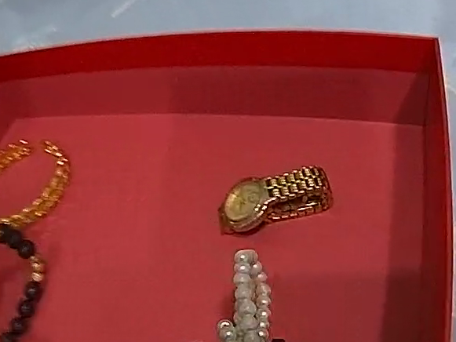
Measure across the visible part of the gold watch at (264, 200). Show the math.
Physical size ≈ 4.4 cm
Opposite edges: (219, 214), (329, 182)
Size in pixels = √((329 - 219)² + (214 - 182)²) = 115 px
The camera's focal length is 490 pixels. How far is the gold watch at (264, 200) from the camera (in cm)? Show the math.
Distance = focal length × physical size / size in pixels = 490 × 4.4 / 115 = 18.7 cm
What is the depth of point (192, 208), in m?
0.203
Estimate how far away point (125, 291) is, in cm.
18.8
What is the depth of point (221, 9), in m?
0.258
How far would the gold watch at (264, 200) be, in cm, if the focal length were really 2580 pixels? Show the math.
Distance = focal length × physical size / size in pixels = 2580 × 4.4 / 115 = 98.7 cm
